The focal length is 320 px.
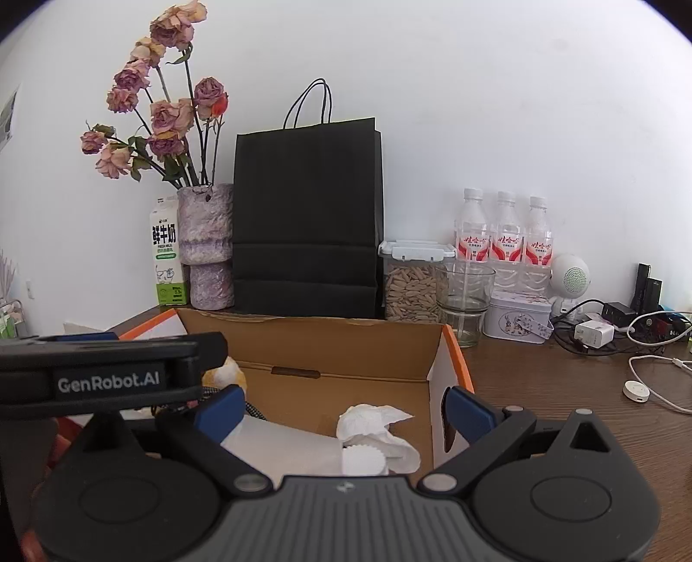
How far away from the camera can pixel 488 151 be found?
0.494 m

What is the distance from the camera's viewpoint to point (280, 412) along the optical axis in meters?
0.297

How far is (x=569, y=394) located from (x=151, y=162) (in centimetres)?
77.6

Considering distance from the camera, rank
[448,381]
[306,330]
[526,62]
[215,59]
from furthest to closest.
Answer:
[215,59]
[526,62]
[306,330]
[448,381]

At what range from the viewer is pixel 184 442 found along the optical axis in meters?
0.067

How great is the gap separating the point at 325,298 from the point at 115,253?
703 mm

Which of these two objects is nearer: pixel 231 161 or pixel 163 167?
pixel 163 167

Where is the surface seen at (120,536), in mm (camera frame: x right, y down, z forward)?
(-37, 37, 33)

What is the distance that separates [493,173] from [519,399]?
409 millimetres

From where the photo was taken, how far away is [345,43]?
475mm

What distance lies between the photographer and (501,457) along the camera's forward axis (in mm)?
64

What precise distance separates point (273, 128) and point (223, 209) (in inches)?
7.83

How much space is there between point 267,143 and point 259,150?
1.8 centimetres

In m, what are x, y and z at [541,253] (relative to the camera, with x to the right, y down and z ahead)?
(0.339, -0.103, 0.481)

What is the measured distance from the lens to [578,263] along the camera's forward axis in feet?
1.519

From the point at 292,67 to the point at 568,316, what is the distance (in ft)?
2.399

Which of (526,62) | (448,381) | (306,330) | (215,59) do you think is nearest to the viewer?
(448,381)

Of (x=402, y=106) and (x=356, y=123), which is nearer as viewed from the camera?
(x=356, y=123)

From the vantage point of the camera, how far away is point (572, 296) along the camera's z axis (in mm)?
481

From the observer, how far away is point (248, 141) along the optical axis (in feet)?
1.593

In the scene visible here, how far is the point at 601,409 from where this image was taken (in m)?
0.264

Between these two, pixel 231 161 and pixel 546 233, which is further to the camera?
pixel 231 161

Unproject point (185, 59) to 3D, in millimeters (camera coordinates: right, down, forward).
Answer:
(-234, -365, 313)
